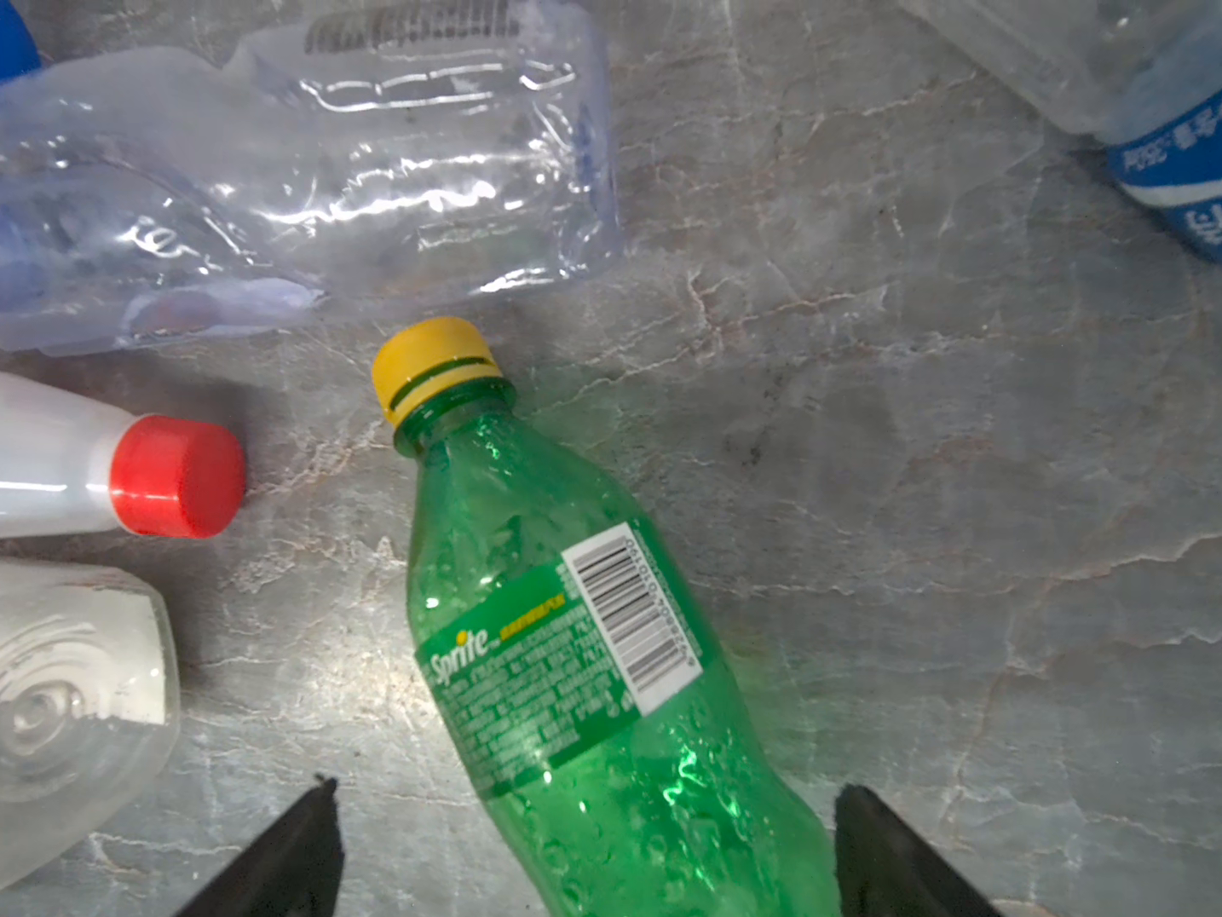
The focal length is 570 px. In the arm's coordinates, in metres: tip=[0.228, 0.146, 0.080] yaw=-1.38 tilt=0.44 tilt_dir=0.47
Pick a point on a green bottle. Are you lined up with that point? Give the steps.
Green bottle: pixel (557, 654)
Where the gripper would land: (585, 796)
Gap right in the picture ≈ -0.005 m
Gap up in the picture ≈ 0.022 m
Picture right, in the arm's axes = (cos(yaw), sin(yaw)) = (cos(-1.38), sin(-1.38)) = (0.190, -0.982)
Picture up, in the arm's axes = (-sin(yaw), cos(yaw)) = (0.982, 0.190)
Move = gap right × picture right + gap up × picture up = -0.005 × (0.190, -0.982) + 0.022 × (0.982, 0.190) = (0.021, 0.009) m
Target = tip + move = (0.228, 0.146) + (0.021, 0.009) = (0.249, 0.155) m
Length of the move = √(0.021² + 0.009²) = 0.023 m
Lined up (within 0.02 m)? 0.023 ≥ 0.02, so no
